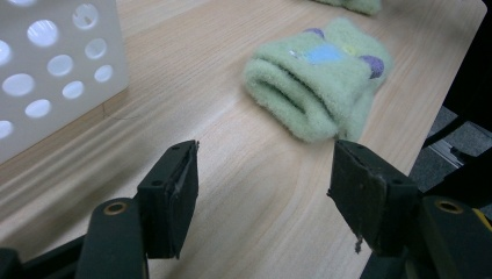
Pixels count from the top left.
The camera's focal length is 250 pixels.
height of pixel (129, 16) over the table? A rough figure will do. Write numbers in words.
Zero centimetres

